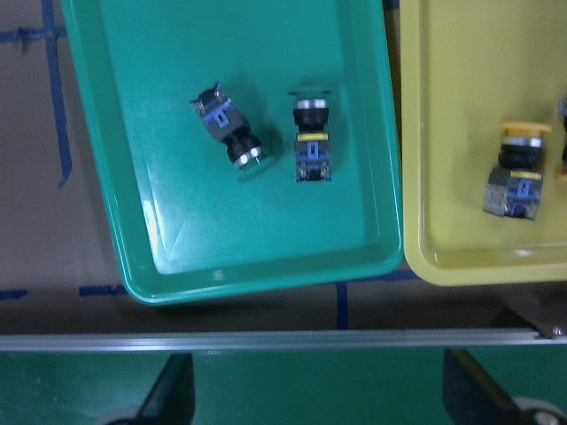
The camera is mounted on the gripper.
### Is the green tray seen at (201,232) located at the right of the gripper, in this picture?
no

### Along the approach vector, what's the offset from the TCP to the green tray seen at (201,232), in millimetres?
approx. 220 mm

